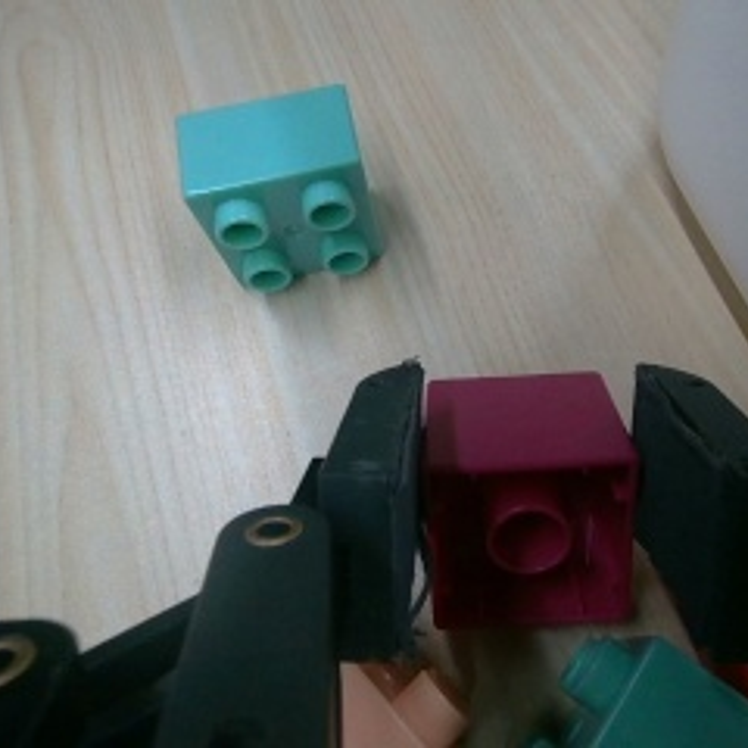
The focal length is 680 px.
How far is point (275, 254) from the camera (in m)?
0.134
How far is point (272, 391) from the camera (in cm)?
13.5
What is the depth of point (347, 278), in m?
0.145
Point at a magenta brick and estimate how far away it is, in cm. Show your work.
Pixel: (528, 497)
Edges: (527, 374), (535, 626)
Size in pixels = √((535 - 527)² + (626 - 374)²) = 252 px
True size ≈ 3.5 cm
Distance = focal length × true size / size in pixels = 680 × 3.5 / 252 = 9.4 cm
